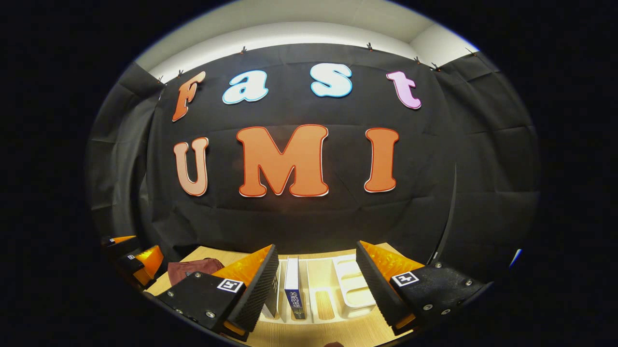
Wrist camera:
1. Which of these two is further from the camera: the spot at pixel (222, 110), the spot at pixel (399, 251)?
The spot at pixel (399, 251).
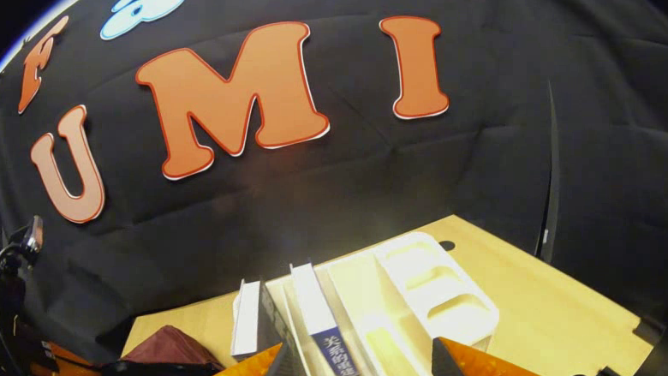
2. Which of these two is further from the camera: the spot at pixel (330, 134), the spot at pixel (290, 289)?
The spot at pixel (330, 134).
